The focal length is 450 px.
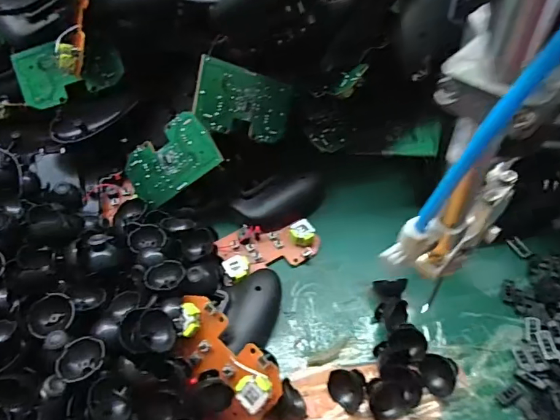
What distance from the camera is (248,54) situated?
0.383 meters

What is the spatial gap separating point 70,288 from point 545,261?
0.373m

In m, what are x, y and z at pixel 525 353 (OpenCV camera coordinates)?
(0.174, 0.101, 0.332)

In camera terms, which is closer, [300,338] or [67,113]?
[300,338]

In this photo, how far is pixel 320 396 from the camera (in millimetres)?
318

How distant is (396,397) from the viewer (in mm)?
307

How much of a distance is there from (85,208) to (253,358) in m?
0.222

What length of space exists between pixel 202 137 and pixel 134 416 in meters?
0.206

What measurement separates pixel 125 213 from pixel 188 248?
77mm

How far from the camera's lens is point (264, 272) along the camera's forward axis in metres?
0.361

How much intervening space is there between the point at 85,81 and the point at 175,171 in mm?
117

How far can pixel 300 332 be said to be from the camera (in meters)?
0.346

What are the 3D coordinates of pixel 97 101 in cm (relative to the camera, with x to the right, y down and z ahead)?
(-16.8, -10.0, 40.1)

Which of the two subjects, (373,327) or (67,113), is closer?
(373,327)

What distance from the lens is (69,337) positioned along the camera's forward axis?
0.284 m

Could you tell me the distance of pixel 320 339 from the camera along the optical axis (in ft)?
1.125

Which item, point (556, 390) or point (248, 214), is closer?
point (556, 390)

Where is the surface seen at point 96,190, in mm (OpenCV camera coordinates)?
(-171, -19, 412)

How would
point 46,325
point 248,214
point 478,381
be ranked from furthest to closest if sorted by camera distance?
point 248,214, point 478,381, point 46,325

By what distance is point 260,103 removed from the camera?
1.238 feet

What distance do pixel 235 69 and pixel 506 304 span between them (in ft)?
0.925

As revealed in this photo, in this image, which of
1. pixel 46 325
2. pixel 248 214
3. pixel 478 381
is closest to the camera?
pixel 46 325

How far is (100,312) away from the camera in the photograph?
1.008ft
